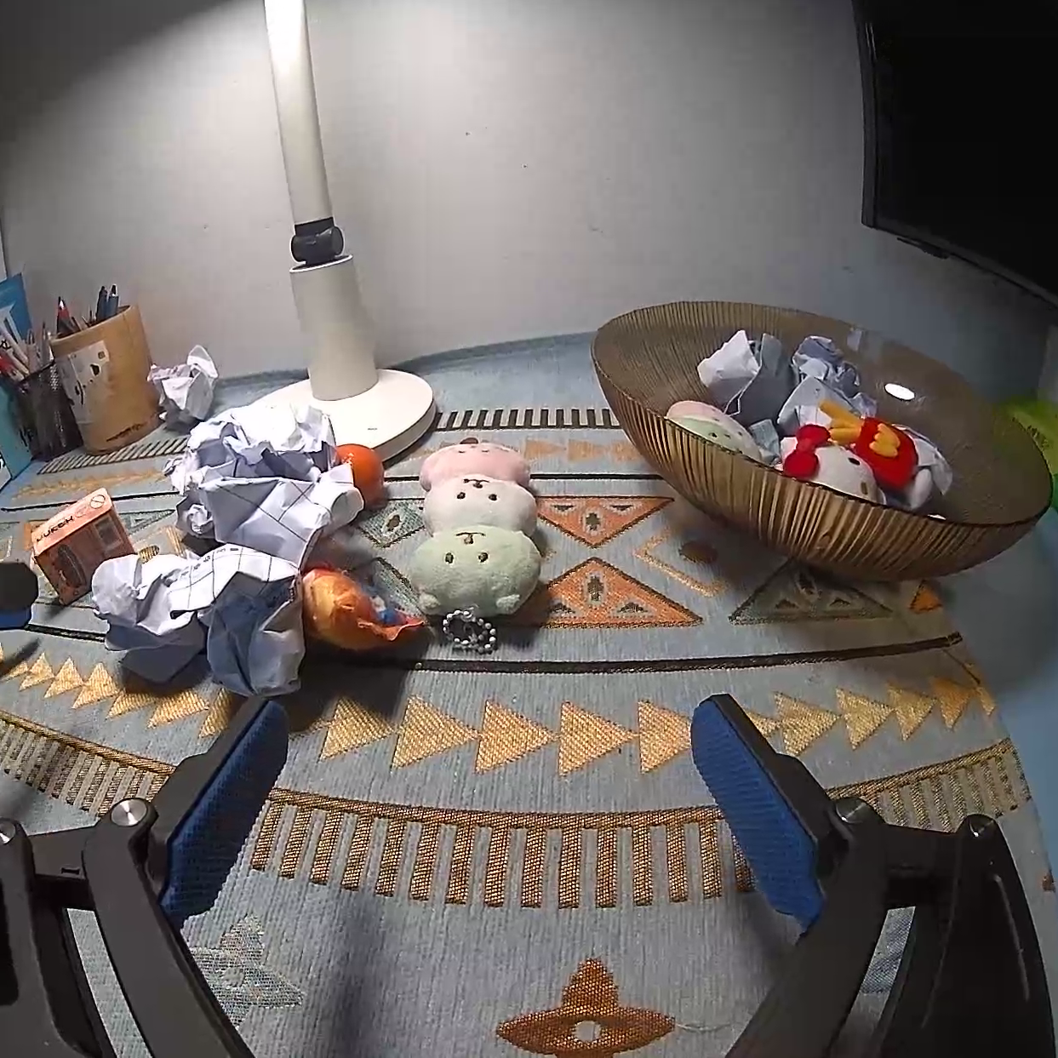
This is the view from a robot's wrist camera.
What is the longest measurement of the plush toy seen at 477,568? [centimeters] Approx. 4.9 centimeters.
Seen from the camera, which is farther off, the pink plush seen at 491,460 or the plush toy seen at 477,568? The pink plush.
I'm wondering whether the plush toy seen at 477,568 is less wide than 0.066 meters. Yes.
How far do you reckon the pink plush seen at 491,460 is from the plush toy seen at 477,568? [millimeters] Approx. 77 millimeters.
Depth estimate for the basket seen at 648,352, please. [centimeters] Approx. 30.7 centimeters.
